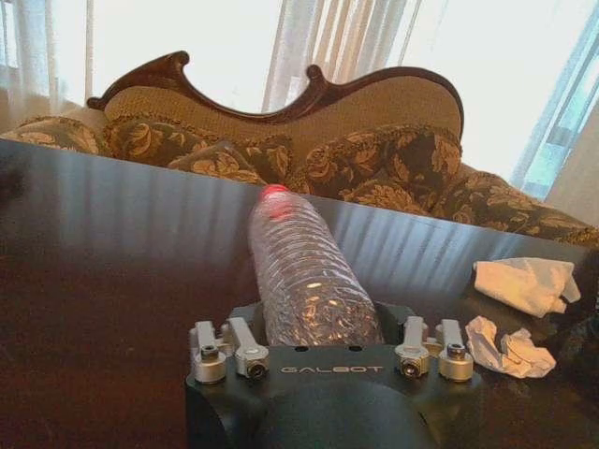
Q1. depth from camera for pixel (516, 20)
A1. 212.6 centimetres

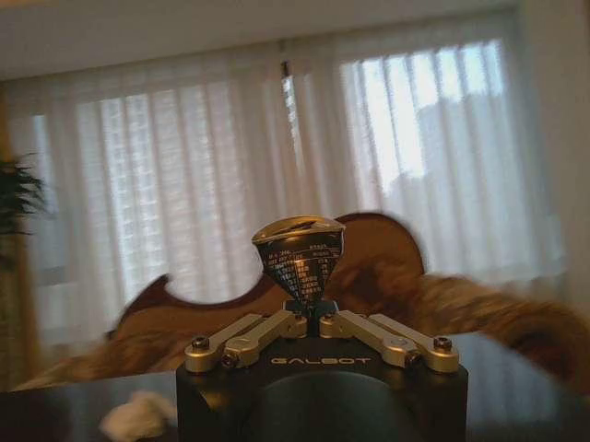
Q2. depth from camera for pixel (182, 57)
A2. 244.7 centimetres

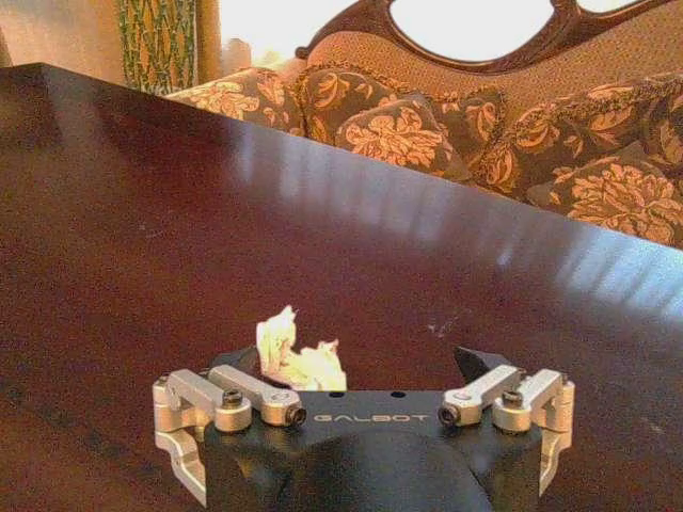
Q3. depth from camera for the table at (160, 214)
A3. 34.3 centimetres

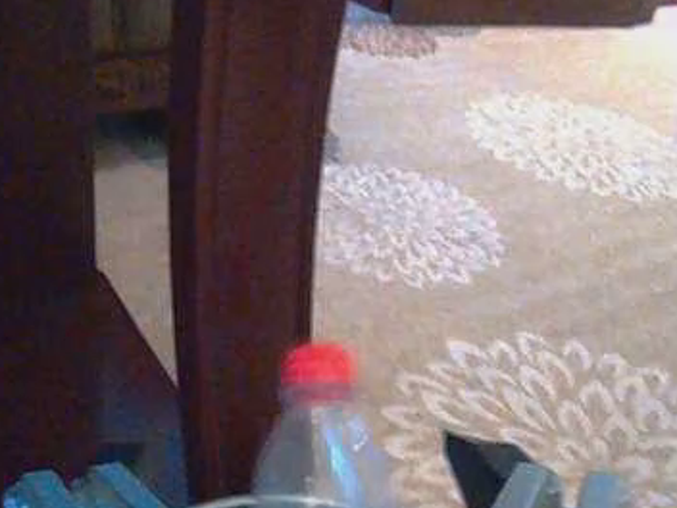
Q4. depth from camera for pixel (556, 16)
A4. 212.0 centimetres

